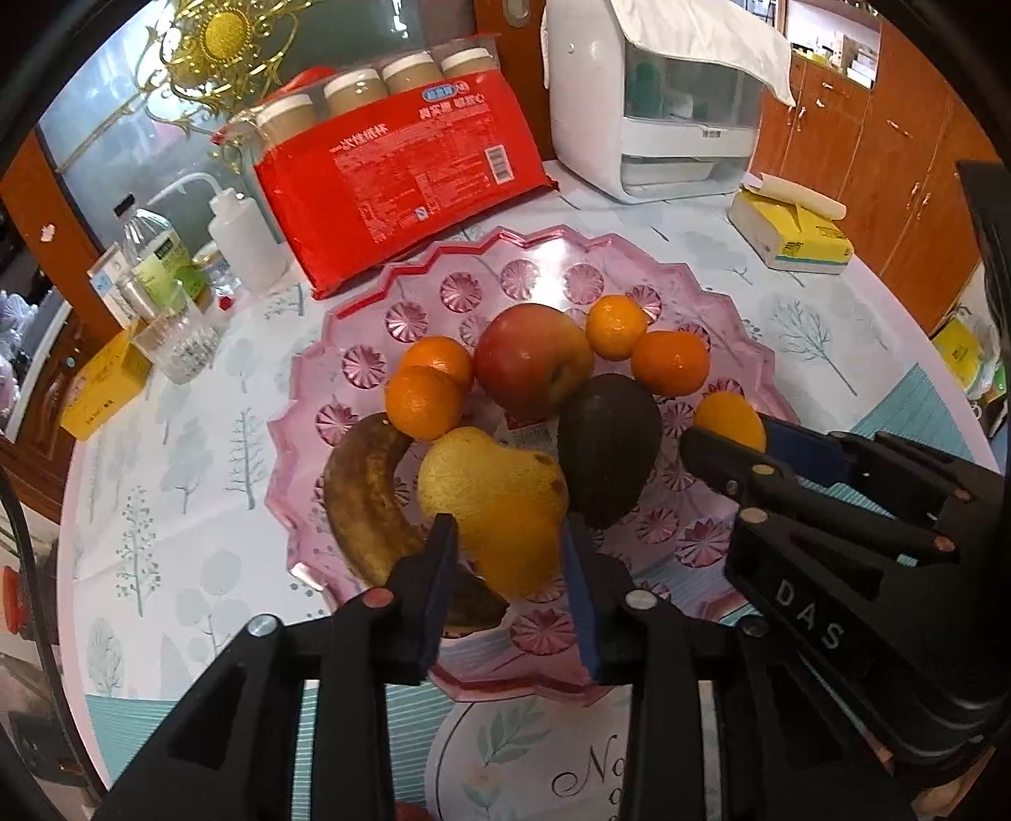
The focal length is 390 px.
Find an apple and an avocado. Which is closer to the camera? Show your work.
Apple: at (531, 356), depth ≈ 20.6 cm
Avocado: at (606, 455), depth ≈ 17.9 cm
Comparison: 17.9 < 20.6
Answer: avocado
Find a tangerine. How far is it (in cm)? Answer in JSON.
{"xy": [515, 556], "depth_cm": 15.4}
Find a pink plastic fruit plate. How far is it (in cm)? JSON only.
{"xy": [354, 353], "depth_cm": 22.7}
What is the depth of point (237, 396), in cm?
28.8
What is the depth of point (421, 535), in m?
0.154
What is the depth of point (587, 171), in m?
0.373
